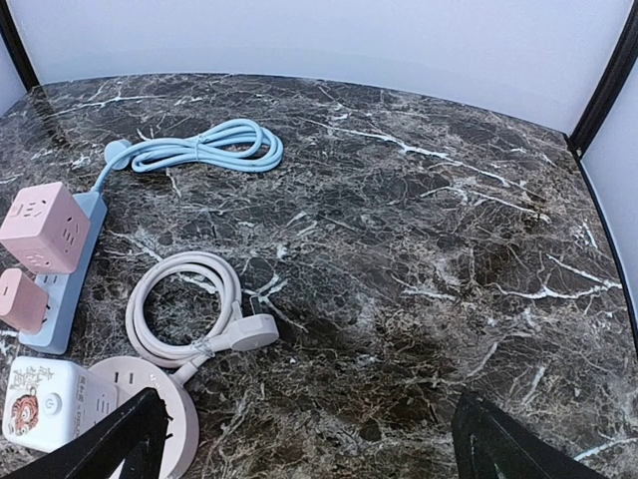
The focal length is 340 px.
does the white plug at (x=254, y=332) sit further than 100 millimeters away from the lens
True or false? True.
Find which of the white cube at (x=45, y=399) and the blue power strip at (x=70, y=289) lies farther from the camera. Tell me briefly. The blue power strip sits farther back.
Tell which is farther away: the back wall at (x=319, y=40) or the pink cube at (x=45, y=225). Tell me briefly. The farther one is the back wall.
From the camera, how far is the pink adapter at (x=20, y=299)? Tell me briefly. The depth is 201 millimeters.
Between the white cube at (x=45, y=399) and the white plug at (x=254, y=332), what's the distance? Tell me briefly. Best guess: 143 millimeters.
